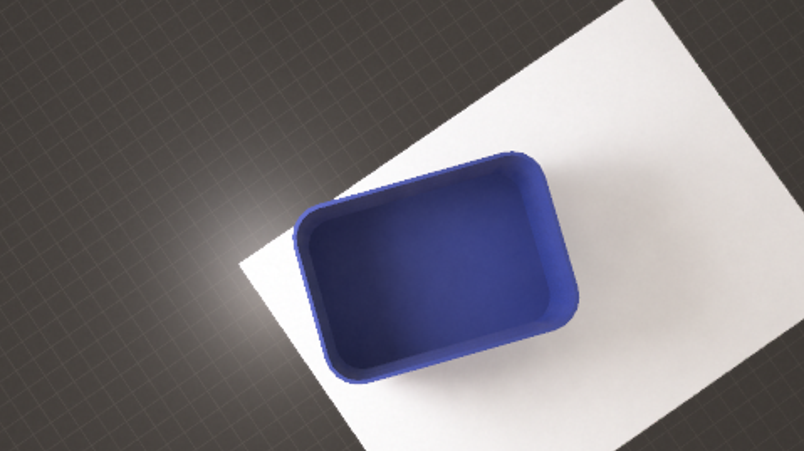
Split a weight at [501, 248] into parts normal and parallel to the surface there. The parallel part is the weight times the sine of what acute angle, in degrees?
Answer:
0 deg
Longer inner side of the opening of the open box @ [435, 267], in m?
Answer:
0.32 meters
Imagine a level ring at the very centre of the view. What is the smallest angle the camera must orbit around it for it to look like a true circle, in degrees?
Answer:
6 deg
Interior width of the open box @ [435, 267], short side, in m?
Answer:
0.22 meters
